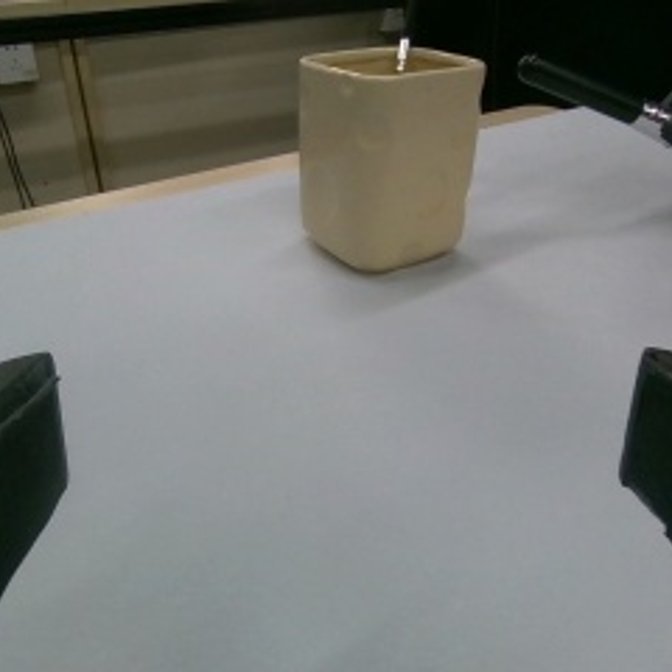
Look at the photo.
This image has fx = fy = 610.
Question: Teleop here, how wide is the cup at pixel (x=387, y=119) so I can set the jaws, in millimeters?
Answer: about 95 millimeters

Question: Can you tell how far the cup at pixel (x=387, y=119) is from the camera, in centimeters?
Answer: about 29.7 centimeters

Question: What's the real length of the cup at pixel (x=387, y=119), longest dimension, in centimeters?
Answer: about 13.6 centimeters

